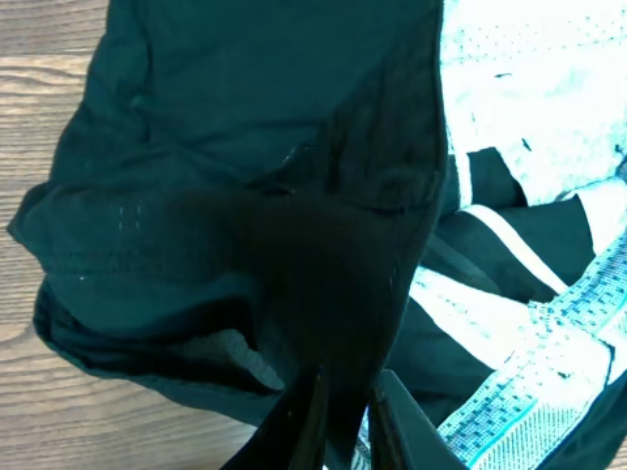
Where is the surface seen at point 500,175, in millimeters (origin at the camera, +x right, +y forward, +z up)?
(114, 248, 36)

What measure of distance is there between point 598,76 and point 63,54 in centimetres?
32.6

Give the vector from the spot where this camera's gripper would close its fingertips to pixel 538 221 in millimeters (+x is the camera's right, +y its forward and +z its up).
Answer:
(120, 135, 42)

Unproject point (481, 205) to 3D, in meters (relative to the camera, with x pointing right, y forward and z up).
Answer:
(0.101, 0.247, 0.018)

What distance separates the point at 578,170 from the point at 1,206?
0.357m

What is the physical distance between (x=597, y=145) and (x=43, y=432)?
1.321ft

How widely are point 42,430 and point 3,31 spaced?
0.250 metres

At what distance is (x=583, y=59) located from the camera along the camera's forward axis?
245mm

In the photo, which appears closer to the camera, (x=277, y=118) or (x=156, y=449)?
(x=277, y=118)

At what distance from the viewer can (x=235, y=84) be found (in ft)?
0.854

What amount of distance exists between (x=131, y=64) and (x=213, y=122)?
0.186ft

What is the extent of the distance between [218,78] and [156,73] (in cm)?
3.7

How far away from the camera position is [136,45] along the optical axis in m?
0.257

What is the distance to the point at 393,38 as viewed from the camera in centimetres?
25.5

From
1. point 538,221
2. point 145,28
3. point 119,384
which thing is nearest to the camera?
point 538,221

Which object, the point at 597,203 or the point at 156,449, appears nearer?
the point at 597,203

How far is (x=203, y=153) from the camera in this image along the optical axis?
10.38 inches

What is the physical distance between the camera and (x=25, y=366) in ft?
0.948

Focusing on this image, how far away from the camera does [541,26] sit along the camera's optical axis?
0.242 m

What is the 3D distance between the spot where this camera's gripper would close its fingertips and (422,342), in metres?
0.134

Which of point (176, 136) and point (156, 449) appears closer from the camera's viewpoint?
point (176, 136)

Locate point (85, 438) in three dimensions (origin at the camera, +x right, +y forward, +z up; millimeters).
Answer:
(-151, 294, -135)

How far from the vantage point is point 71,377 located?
28.9cm

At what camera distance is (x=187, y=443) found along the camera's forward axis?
0.965ft

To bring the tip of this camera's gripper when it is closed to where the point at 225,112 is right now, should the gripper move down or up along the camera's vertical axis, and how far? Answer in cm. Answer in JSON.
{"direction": "up", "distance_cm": 10.7}

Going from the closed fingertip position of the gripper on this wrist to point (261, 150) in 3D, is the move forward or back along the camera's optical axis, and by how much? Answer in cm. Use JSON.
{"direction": "forward", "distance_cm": 16.9}

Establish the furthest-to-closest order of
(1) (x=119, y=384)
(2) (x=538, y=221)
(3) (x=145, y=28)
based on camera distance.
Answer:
1. (1) (x=119, y=384)
2. (3) (x=145, y=28)
3. (2) (x=538, y=221)
